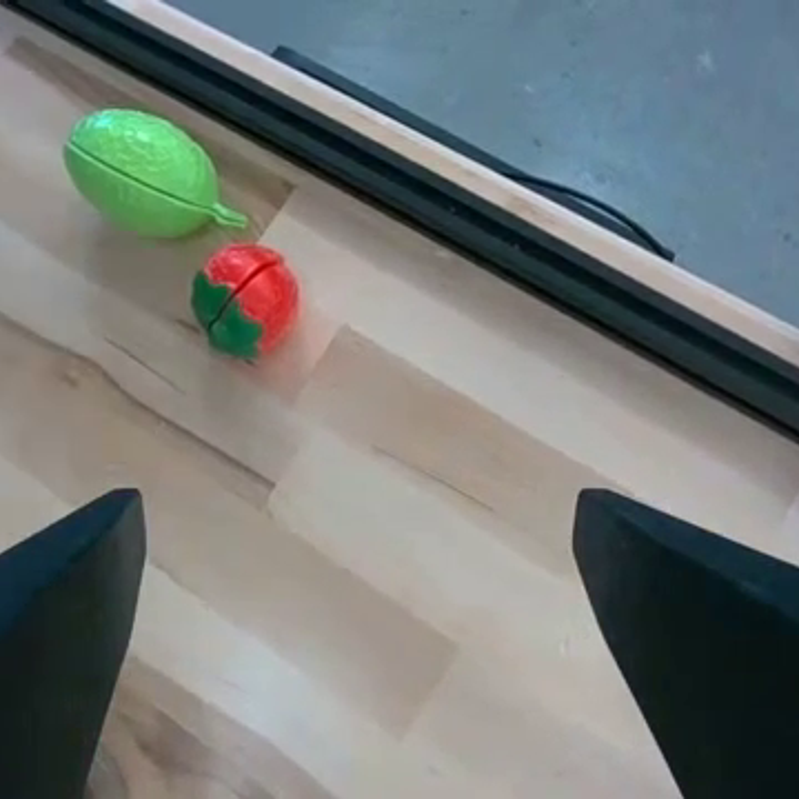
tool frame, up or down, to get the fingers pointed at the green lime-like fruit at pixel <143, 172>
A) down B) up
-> B
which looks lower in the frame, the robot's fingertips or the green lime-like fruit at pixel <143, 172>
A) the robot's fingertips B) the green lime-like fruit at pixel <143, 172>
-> A
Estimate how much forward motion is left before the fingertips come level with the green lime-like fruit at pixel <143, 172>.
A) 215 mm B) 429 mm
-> A
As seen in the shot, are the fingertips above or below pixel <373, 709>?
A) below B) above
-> B
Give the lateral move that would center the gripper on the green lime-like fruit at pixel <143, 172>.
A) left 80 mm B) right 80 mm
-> A
